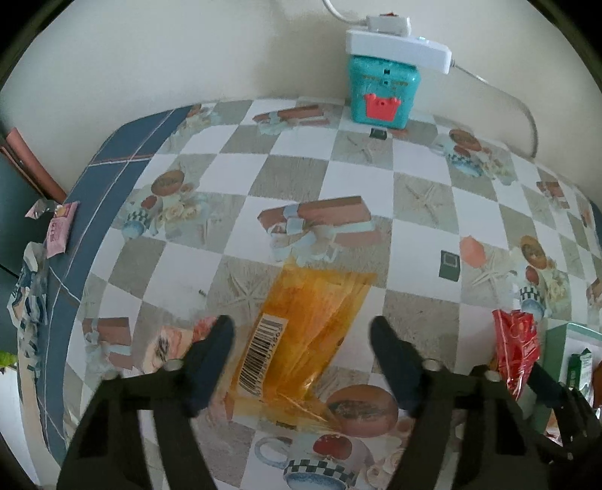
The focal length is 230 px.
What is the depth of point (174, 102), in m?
0.317
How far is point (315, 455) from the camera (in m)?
0.116
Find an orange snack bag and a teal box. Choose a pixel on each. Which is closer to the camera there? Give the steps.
Orange snack bag: pixel (310, 308), depth ≈ 11.9 cm
Teal box: pixel (383, 87), depth ≈ 18.6 cm
Depths: 11.9 < 18.6
Closer to the camera: orange snack bag
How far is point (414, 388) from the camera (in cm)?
6.6
